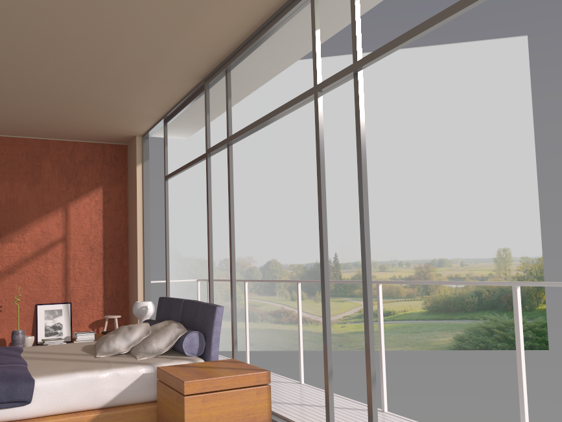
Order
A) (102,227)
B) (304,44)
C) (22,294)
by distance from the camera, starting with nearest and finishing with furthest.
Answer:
(304,44) → (22,294) → (102,227)

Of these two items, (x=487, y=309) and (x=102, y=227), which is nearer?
(x=102, y=227)

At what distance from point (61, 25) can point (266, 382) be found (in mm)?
3160

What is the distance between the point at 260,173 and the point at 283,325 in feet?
22.0

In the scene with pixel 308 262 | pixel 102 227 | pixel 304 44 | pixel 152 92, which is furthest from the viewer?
pixel 308 262

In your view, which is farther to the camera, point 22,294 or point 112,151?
point 112,151

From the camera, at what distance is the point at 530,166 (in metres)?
23.0

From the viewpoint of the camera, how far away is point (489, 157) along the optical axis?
76.7 feet

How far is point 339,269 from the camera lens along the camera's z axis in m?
24.3

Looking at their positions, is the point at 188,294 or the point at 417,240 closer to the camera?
the point at 417,240

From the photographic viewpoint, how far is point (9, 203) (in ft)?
26.1

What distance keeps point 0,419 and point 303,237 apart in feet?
70.3

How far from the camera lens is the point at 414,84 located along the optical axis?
24.3 m

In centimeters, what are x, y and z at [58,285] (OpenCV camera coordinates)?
(-313, 105, 813)

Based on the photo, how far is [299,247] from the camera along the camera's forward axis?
24.8 metres

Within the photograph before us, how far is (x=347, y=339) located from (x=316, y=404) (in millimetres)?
19810

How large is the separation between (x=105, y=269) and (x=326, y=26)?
17.4 feet

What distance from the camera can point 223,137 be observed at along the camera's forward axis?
1026 inches

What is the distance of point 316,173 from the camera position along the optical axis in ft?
81.8

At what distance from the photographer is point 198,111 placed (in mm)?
7097

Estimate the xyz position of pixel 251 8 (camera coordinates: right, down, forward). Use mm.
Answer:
(-223, -1521, 4341)

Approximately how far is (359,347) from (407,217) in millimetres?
5794

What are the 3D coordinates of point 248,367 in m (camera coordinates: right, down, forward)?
(-0.21, 1.03, 3.77)
